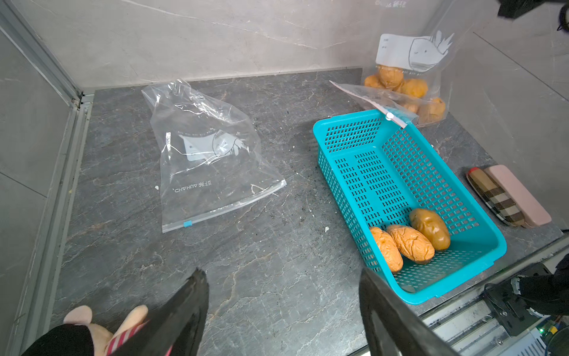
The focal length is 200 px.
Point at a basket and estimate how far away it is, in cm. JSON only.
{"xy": [386, 173], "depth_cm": 53.3}
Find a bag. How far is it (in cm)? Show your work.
Location: (216, 173)
Edges: (204, 94), (225, 212)
Apparent size = sqrt((225 - 204)^2 + (212 - 94)^2) = 120 px
Real size ≈ 27.8 cm
Distance = focal length * real size / apparent size = 200 * 27.8 / 120 = 46.3 cm
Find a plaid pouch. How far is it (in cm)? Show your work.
Location: (490, 192)
Edges: (487, 205), (503, 190)
Apparent size = sqrt((503 - 487)^2 + (205 - 190)^2) = 22 px
Real size ≈ 5.5 cm
Distance = focal length * real size / apparent size = 200 * 5.5 / 22 = 50.0 cm
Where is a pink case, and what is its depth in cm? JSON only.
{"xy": [514, 188], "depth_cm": 53.9}
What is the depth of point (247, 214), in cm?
42.6
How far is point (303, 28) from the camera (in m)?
0.628
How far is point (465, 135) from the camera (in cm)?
66.8
